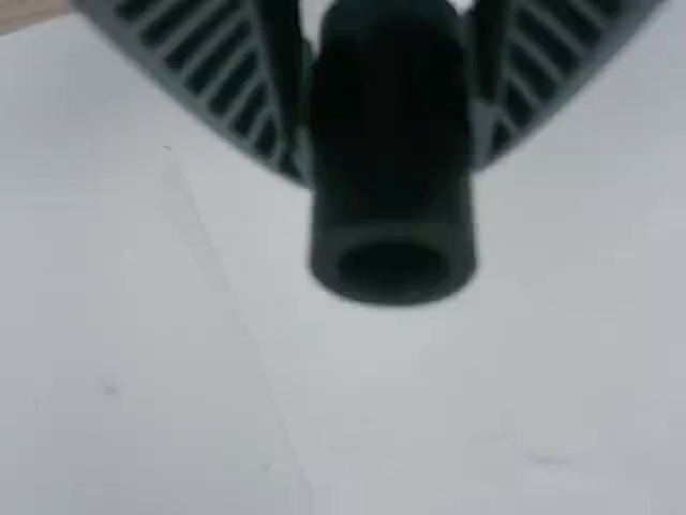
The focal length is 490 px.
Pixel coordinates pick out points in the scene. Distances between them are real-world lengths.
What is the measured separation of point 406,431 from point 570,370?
0.093 meters

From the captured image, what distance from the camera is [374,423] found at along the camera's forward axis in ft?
0.912

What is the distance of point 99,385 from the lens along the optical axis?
0.309 meters

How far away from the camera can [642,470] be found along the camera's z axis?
25.4 centimetres

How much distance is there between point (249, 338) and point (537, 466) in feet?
0.570

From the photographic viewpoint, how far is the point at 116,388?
307mm

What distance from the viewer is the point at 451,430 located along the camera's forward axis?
27.0 centimetres

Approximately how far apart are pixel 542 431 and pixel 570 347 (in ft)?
0.161

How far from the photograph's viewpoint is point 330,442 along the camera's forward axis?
28.5cm

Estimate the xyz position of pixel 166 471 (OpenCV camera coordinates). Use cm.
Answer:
(-10.7, 14.0, 30.9)

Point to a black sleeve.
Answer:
(392, 172)

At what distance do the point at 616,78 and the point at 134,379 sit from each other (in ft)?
1.026

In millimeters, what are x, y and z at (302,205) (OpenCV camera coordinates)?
(-19, -25, 268)

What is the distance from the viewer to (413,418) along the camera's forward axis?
27.3 centimetres

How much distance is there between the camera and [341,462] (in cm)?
28.5
